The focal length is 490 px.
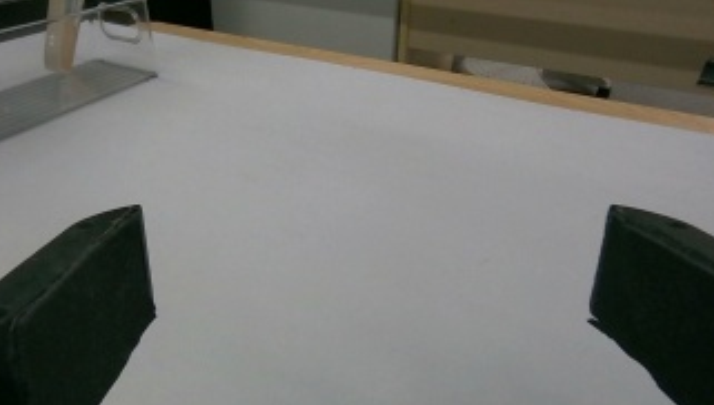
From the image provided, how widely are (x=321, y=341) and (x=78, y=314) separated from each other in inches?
5.73

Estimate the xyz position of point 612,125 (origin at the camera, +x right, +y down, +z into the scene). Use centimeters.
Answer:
(19.5, -5.9, 37.9)

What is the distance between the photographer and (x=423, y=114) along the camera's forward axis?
0.39 meters

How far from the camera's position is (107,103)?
396 mm

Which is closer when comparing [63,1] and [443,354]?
[443,354]

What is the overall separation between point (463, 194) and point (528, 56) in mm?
1271

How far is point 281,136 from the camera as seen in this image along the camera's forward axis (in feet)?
1.16

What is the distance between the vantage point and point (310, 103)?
402 mm

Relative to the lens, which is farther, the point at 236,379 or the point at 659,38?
the point at 659,38

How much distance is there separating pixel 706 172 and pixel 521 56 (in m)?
1.20

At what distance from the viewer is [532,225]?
273 mm

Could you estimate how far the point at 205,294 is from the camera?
0.22 m

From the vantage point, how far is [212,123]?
369 millimetres

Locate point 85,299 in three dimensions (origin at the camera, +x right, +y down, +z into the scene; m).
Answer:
(-0.039, 0.014, 0.068)

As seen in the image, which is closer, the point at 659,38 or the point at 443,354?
the point at 443,354

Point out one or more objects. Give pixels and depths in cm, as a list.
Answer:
- phone case (67, 3): 39.5 cm

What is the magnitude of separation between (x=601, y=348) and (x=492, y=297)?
0.05m

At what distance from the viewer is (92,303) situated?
69 mm
